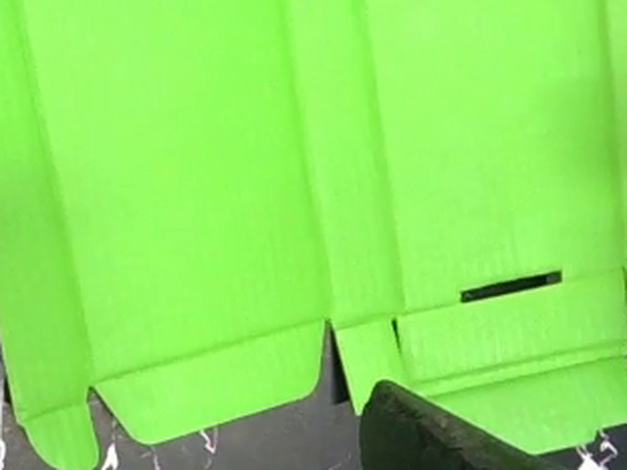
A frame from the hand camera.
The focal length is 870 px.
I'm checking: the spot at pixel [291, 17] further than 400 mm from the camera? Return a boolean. False
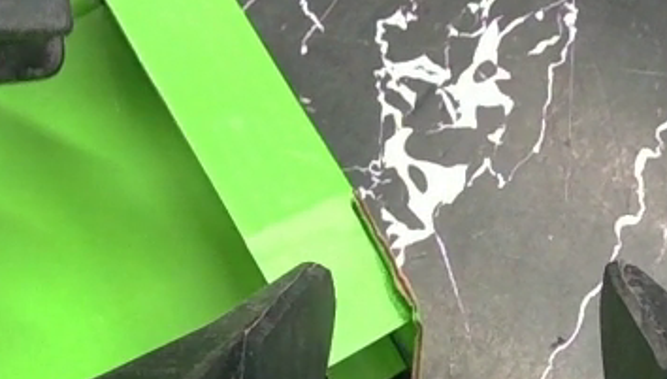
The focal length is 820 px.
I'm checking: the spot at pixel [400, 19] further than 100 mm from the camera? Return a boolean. True
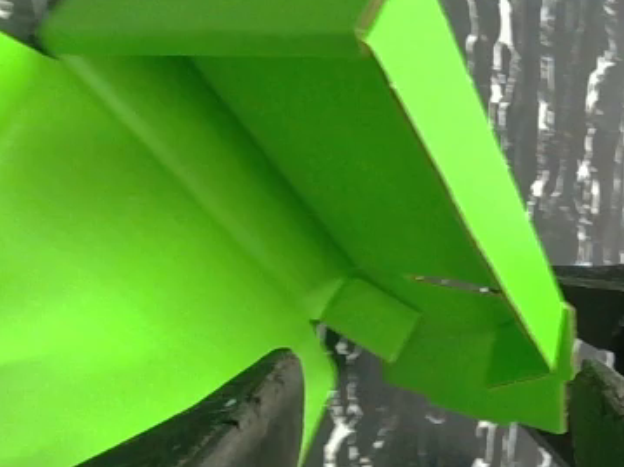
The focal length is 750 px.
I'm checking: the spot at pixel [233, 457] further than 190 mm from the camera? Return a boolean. False
